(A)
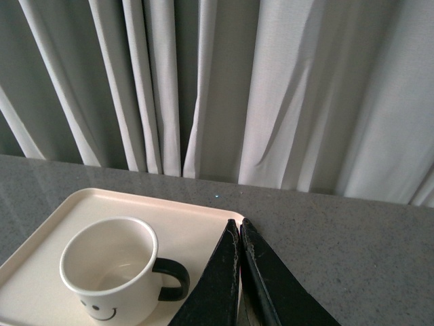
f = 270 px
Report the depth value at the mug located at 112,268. Around 343 mm
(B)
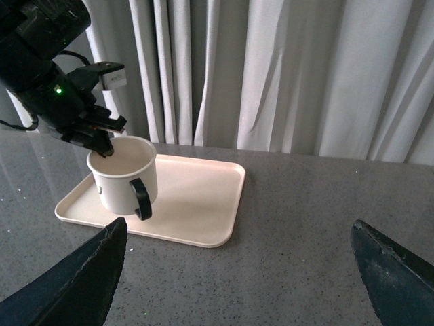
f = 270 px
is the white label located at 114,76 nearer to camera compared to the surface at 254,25 Yes
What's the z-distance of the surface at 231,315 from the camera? Around 309 mm
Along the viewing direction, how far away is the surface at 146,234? Around 407 mm
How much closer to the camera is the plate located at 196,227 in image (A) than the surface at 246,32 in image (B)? 105 mm
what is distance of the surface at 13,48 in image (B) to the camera Around 243 mm
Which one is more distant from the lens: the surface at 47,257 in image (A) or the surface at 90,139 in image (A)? The surface at 90,139 in image (A)
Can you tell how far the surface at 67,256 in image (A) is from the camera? Around 265 mm
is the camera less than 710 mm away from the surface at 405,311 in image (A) Yes
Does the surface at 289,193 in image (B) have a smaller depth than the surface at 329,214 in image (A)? No
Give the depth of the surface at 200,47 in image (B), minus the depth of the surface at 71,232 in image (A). 134 mm
